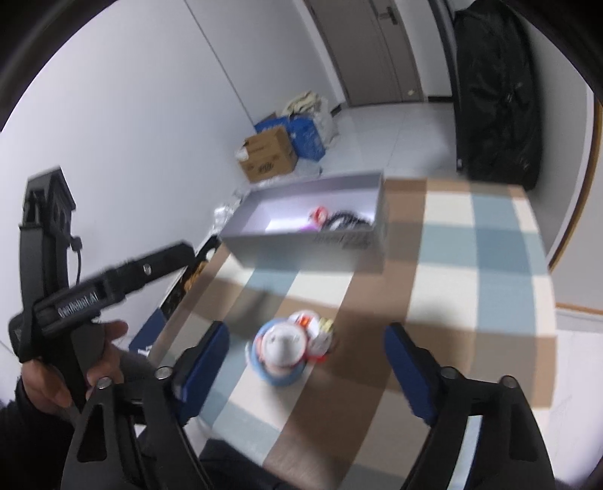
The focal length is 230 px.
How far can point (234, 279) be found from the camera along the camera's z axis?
0.966 feet

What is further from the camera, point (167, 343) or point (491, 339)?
point (167, 343)

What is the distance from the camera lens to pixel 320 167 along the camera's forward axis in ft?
4.113

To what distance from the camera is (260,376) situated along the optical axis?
18.6 cm

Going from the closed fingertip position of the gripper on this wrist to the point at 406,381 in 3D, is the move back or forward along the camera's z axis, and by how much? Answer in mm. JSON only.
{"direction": "back", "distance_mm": 52}

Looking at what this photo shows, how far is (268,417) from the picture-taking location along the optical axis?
0.536 feet

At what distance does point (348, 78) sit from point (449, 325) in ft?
8.609

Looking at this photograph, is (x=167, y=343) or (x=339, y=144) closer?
(x=167, y=343)

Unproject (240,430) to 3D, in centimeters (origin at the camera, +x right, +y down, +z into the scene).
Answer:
(-6.0, 14.9, 16.0)

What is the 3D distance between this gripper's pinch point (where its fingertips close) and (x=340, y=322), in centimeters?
8.3

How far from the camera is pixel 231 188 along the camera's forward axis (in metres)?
1.200

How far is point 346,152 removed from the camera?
1.375 meters

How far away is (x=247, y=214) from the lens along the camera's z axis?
0.305 m

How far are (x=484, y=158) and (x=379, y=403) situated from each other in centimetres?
47.2

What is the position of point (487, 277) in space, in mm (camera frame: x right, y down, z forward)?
(168, 15, 170)

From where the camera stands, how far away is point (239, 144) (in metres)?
1.182

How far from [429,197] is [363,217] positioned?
0.097 metres

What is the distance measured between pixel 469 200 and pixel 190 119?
3.910ft

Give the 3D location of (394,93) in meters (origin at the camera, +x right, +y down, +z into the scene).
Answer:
(0.881, -1.720, 1.793)

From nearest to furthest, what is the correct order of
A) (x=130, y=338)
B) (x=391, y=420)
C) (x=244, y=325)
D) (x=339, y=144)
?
1. (x=391, y=420)
2. (x=244, y=325)
3. (x=130, y=338)
4. (x=339, y=144)

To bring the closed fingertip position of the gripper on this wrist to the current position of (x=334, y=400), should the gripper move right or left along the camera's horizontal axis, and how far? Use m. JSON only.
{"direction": "right", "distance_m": 0.020}

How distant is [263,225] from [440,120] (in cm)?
181.4

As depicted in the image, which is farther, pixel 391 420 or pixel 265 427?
pixel 265 427

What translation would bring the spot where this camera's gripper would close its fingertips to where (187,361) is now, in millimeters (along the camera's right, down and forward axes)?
(-47, 2, -55)

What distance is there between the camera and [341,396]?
15.9 cm

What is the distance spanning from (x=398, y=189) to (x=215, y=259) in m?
0.293

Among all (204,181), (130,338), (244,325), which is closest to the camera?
(244,325)
